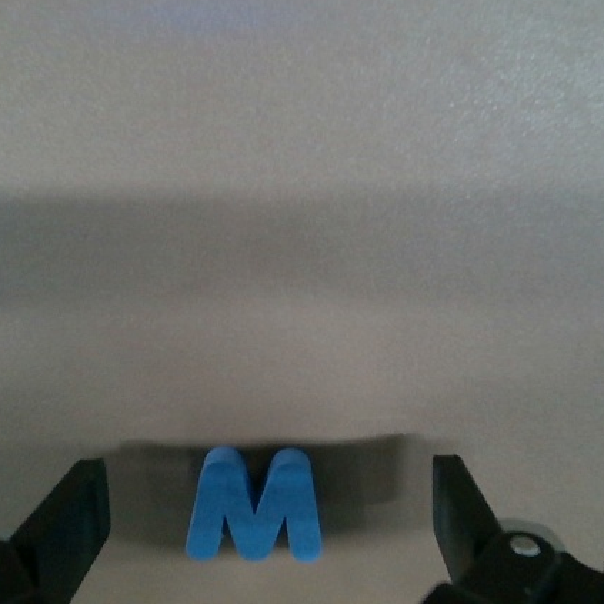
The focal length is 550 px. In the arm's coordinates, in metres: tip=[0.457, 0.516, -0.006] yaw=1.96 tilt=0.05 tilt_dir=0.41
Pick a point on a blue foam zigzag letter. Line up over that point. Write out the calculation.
Blue foam zigzag letter: at (226, 497)
Going straight down, the gripper lands at: (270, 464)
Error right in the image ≈ -0.012 m
Error up in the image ≈ -0.003 m
Image right, in the arm's axes = (cos(yaw), sin(yaw)) = (cos(1.96), sin(1.96)) = (-0.379, 0.925)
Image up, in the arm's axes = (-sin(yaw), cos(yaw)) = (-0.925, -0.379)
Move = error right × image right + error up × image up = -0.012 × (-0.379, 0.925) + (-0.003) × (-0.925, -0.379) = (0.007, -0.010) m
New position = tip + move = (0.457, 0.516) + (0.007, -0.010) = (0.464, 0.506) m
Distance to move = √(0.007² + (-0.010)²) = 0.012 m
Already lined up (within 0.02 m)? 0.012 < 0.02, so yes
